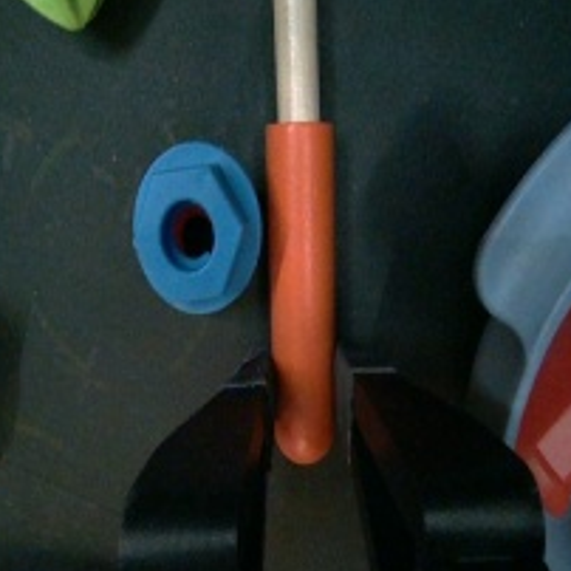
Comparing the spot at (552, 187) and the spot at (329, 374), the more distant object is the spot at (329, 374).
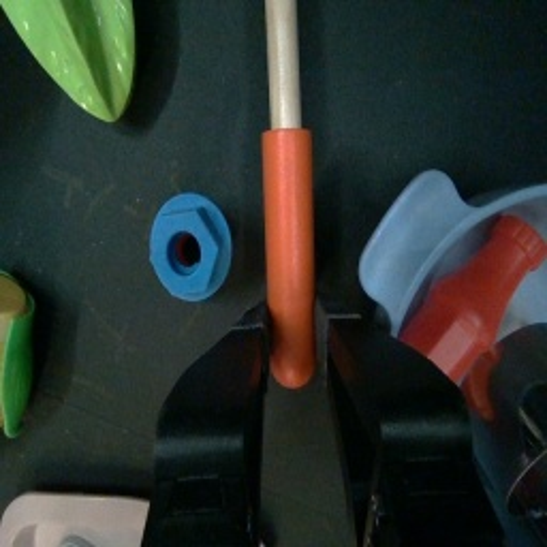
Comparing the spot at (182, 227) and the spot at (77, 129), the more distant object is the spot at (77, 129).
